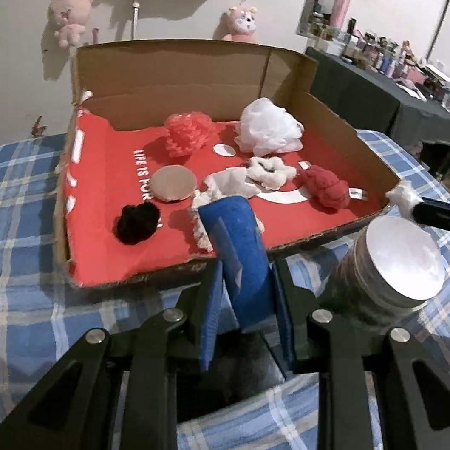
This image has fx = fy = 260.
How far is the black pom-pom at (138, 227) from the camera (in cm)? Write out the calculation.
True size ≈ 3.4 cm
Endpoints: (133, 204), (141, 241)
Size in pixels = √((141 − 133)² + (241 − 204)²) = 38 px
Distance = focal length × true size / size in pixels = 260 × 3.4 / 38 = 23.3 cm
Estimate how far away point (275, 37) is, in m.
1.149
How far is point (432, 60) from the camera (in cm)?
150.9
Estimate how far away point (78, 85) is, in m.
0.262
